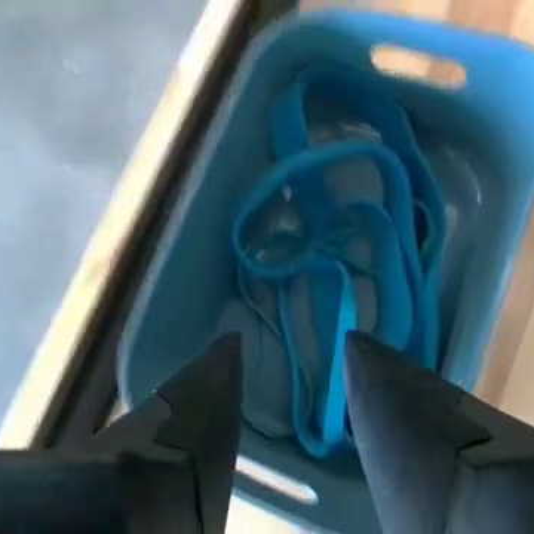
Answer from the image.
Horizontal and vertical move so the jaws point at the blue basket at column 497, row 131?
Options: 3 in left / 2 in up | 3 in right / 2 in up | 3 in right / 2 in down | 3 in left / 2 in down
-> 3 in right / 2 in up
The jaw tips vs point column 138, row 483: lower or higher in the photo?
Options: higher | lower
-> higher
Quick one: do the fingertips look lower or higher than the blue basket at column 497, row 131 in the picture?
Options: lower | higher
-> lower
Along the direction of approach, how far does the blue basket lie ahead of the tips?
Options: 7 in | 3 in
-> 3 in
